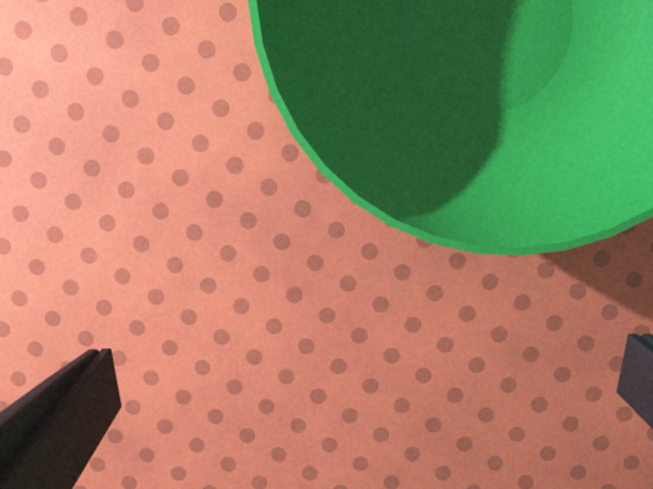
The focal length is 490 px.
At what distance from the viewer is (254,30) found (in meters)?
0.168

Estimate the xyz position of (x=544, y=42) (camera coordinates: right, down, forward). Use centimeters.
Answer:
(9.5, -8.8, 21.2)

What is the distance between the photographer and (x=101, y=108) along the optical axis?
0.736ft

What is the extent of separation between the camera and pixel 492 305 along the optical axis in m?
0.233

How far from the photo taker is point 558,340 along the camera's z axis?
235 mm

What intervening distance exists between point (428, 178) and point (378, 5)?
79 mm

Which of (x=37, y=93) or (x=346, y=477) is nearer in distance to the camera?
(x=37, y=93)

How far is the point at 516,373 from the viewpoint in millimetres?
238

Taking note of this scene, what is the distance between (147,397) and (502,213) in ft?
0.626

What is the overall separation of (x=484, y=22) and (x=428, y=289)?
0.400ft

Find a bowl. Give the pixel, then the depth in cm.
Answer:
[471,113], 21.7 cm

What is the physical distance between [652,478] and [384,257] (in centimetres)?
17.7

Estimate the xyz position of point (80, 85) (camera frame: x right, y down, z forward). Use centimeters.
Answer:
(-11.3, -7.3, 22.3)

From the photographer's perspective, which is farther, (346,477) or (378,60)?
(346,477)

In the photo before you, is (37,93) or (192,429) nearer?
(37,93)

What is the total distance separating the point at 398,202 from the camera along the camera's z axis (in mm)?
189

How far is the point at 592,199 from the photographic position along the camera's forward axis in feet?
0.623

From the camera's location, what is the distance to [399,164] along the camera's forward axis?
0.205 meters
